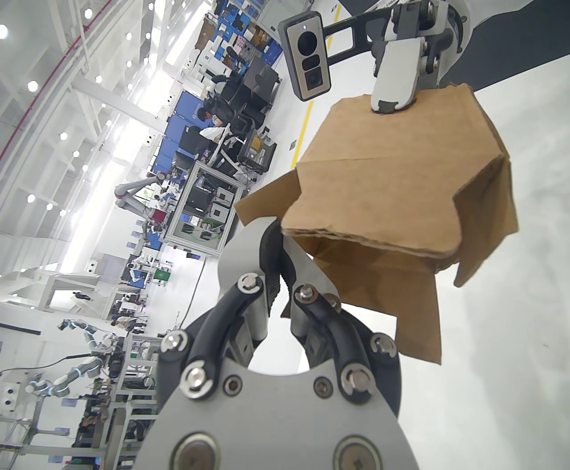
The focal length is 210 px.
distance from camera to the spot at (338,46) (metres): 2.576
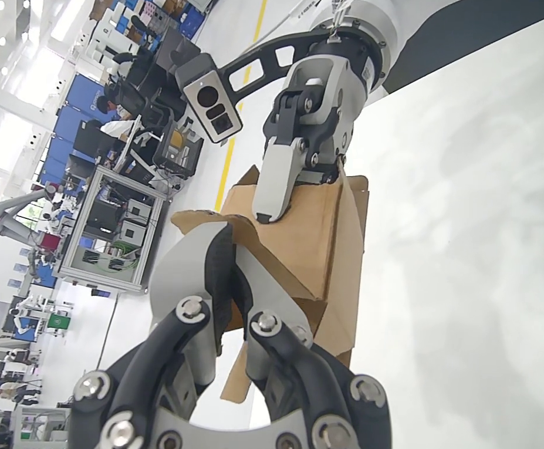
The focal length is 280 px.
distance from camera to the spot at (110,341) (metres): 3.274
